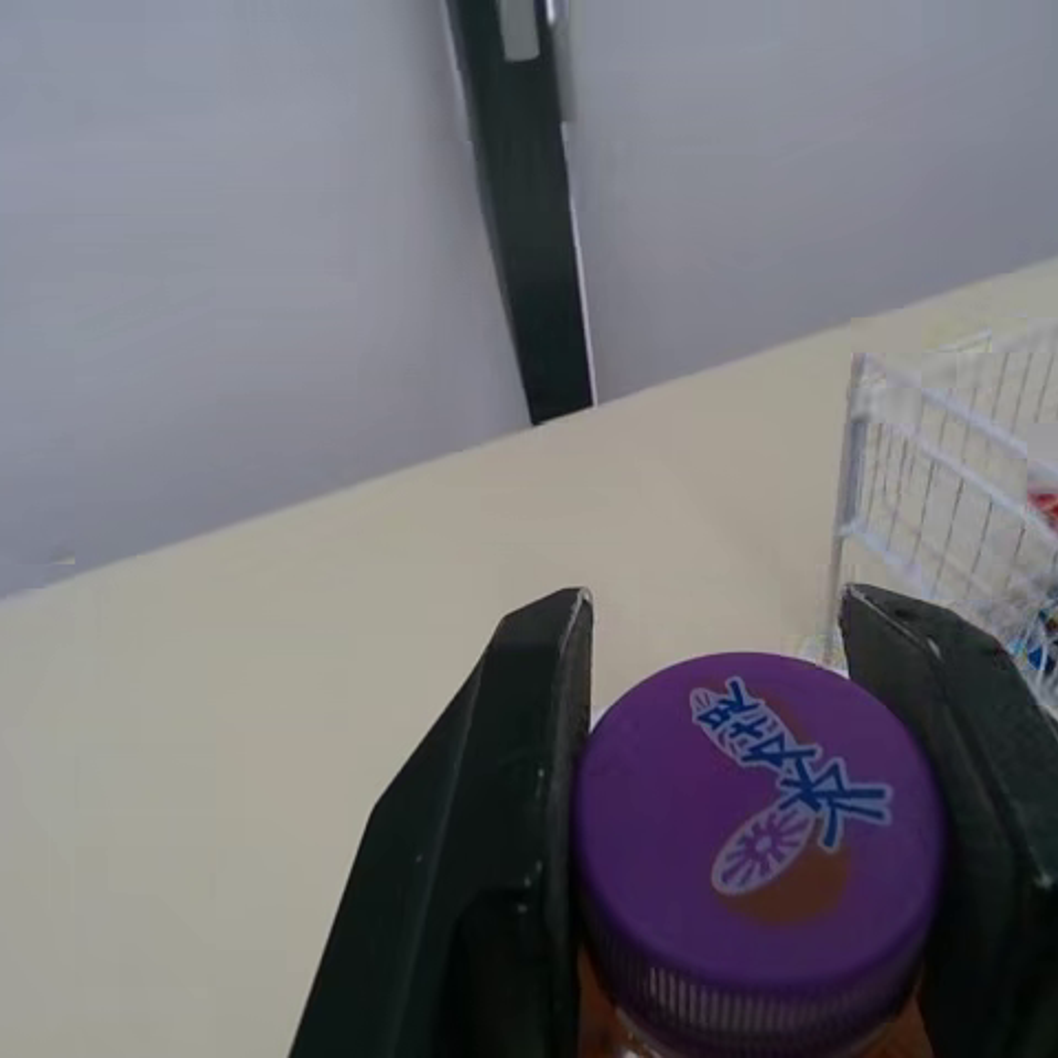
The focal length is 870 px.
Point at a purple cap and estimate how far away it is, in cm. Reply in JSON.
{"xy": [759, 810], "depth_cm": 6.8}
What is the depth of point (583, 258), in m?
0.78
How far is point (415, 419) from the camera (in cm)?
78.4
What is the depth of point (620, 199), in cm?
75.5
